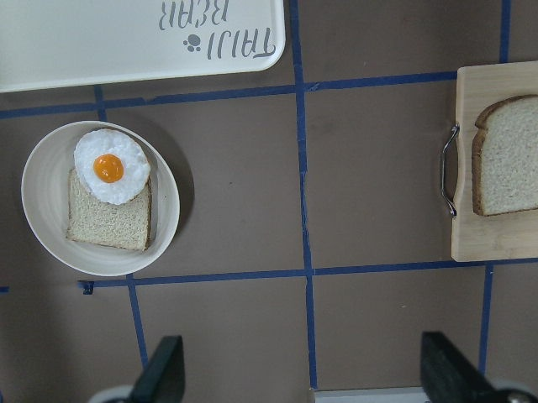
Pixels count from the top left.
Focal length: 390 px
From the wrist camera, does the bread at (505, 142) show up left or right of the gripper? right
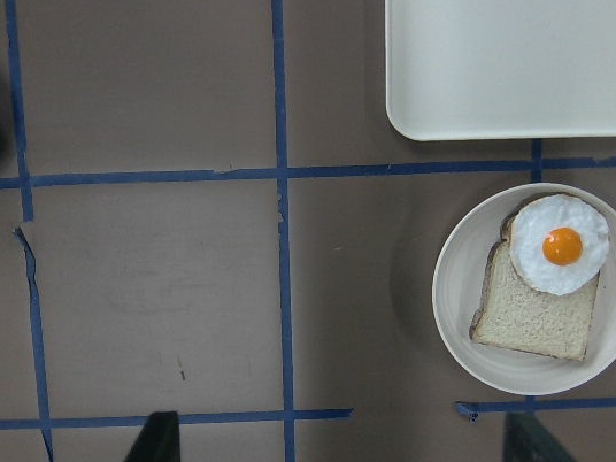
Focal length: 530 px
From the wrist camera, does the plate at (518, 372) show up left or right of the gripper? right
